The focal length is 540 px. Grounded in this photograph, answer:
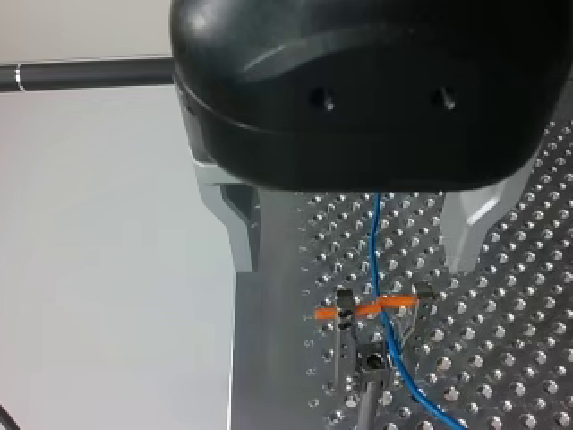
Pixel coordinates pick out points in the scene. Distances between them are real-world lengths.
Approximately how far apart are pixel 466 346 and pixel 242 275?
0.160 m

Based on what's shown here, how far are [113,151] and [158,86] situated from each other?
4.87 inches

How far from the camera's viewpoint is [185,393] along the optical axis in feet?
1.173

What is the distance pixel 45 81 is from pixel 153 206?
26.0 cm

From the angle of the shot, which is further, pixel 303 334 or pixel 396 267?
pixel 396 267

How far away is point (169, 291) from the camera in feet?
1.371

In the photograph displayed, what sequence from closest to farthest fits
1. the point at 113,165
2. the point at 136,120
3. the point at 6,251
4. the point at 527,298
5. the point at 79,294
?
the point at 527,298
the point at 79,294
the point at 6,251
the point at 113,165
the point at 136,120

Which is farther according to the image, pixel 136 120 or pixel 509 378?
pixel 136 120

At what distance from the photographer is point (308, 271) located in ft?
1.278

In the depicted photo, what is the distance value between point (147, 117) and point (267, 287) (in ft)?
0.903

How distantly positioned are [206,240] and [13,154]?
0.237 meters

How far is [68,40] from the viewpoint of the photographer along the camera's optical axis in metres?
1.582

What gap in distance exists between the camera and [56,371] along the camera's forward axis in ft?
1.245

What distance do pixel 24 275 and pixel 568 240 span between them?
1.382 ft

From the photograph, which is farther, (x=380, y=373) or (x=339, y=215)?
(x=339, y=215)

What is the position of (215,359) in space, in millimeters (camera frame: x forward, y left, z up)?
(375, 49, -99)

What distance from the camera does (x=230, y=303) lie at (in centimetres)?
40.8

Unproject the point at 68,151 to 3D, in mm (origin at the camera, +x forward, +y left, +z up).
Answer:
(548, 212, 62)

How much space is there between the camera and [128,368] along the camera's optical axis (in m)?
0.376

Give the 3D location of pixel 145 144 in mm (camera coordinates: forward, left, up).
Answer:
(538, 136, 68)

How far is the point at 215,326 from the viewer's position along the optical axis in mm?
394

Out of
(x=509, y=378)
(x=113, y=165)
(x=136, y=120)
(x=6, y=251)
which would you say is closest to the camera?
(x=509, y=378)

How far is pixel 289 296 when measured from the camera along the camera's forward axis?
0.375 metres
